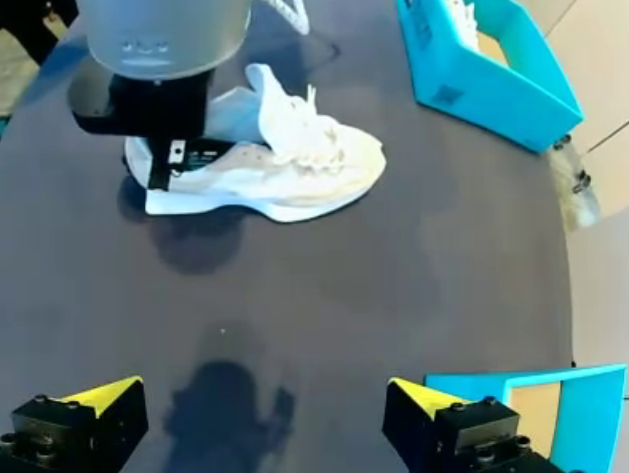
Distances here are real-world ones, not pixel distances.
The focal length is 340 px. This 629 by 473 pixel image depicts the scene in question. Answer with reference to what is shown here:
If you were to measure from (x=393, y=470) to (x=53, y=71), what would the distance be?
0.777 meters

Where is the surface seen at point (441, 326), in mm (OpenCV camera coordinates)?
(163, 110, 394)

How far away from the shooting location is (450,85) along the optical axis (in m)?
0.455

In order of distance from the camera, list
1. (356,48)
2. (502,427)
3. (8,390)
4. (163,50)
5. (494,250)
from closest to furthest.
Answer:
(502,427) → (163,50) → (8,390) → (494,250) → (356,48)

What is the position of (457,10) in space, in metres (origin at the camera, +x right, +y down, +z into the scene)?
(0.286, -0.428, 0.491)

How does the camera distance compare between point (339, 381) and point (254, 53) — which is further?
point (254, 53)

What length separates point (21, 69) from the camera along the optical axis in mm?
1159

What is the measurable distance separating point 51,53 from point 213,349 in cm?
58.1

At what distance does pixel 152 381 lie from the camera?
0.981 ft

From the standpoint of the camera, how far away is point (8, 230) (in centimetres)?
30.1

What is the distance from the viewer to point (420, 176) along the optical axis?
0.456 metres

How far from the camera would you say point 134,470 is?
26.0 centimetres

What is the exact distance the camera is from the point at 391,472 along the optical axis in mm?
324

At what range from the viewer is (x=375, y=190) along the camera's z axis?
43.0 cm

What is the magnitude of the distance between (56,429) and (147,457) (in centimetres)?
31.0

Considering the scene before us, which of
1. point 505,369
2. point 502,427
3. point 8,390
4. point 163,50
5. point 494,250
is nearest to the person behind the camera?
point 502,427

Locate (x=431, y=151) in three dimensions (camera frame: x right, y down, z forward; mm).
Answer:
(180, -130, 478)

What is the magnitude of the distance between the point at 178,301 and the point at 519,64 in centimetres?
83.0

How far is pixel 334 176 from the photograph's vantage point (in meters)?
0.358

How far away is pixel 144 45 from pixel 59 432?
6.22 inches

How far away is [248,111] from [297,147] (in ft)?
0.218

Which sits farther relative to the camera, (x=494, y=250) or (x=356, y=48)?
(x=356, y=48)

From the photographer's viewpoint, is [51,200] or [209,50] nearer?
[209,50]
